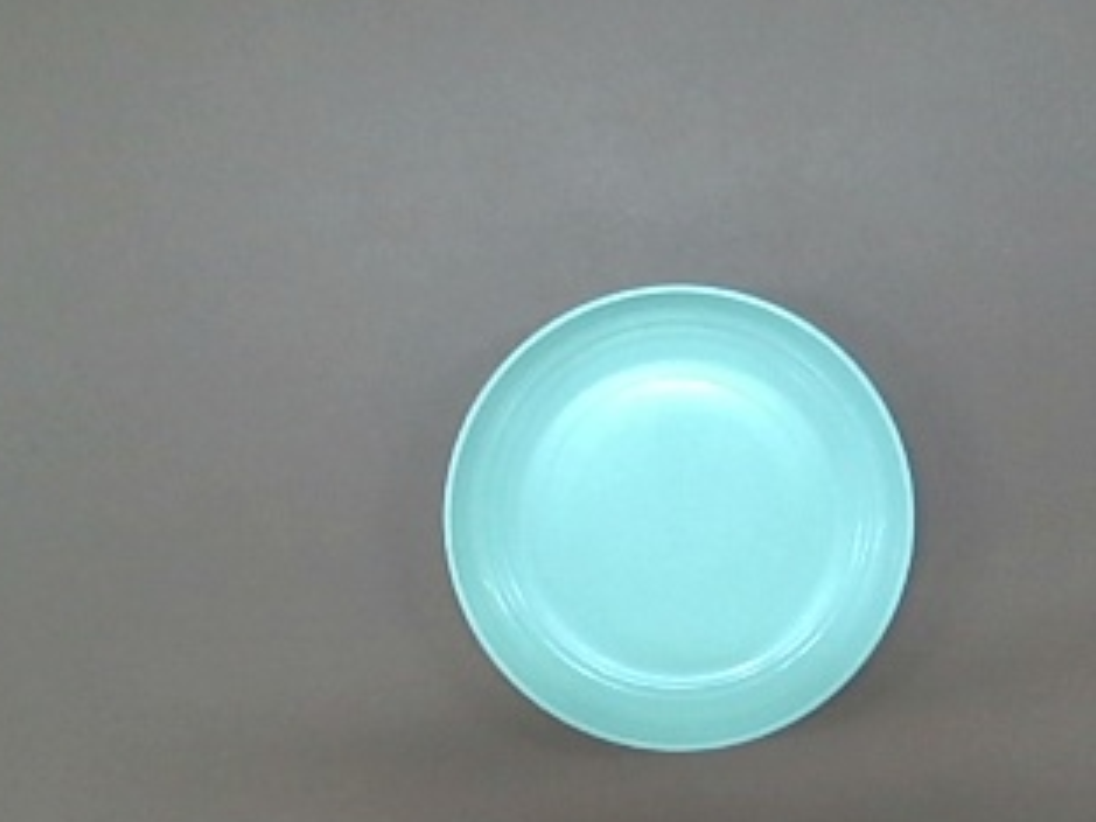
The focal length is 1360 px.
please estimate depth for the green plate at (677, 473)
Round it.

It's roughly 23 in from the lens.

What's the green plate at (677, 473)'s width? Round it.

My estimate is 8 in.

